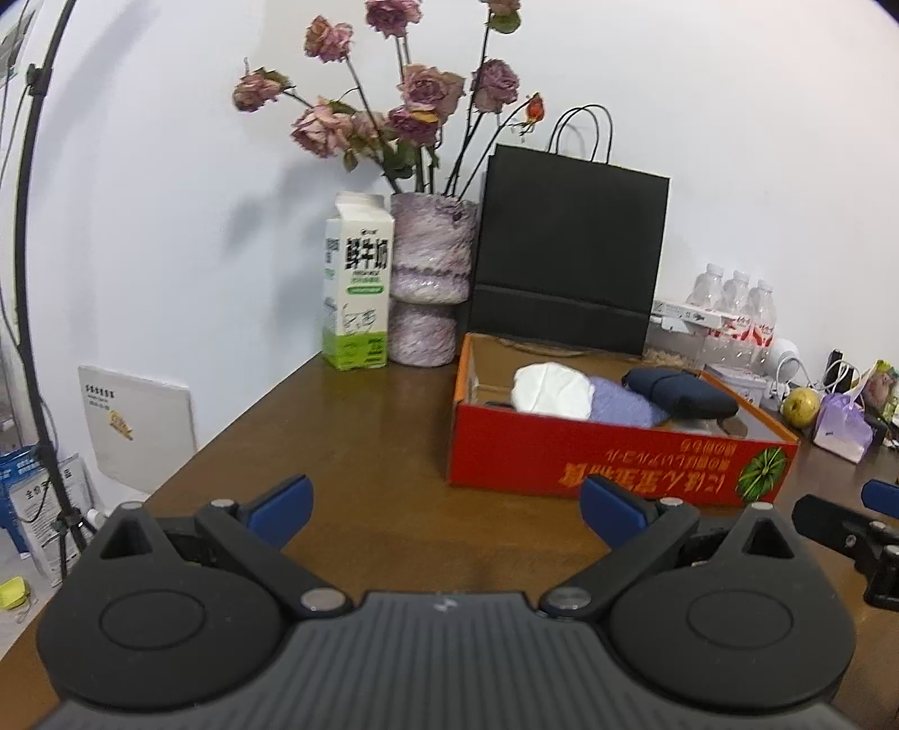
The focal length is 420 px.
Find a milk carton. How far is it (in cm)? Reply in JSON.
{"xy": [357, 284], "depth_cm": 52.2}
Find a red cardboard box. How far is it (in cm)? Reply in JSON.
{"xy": [596, 455], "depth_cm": 30.1}
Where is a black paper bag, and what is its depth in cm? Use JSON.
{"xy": [568, 259], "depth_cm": 54.0}
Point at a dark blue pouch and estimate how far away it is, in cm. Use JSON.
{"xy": [677, 391], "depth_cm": 34.9}
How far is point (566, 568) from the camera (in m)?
0.241
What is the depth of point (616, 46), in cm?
51.6
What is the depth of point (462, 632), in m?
0.052
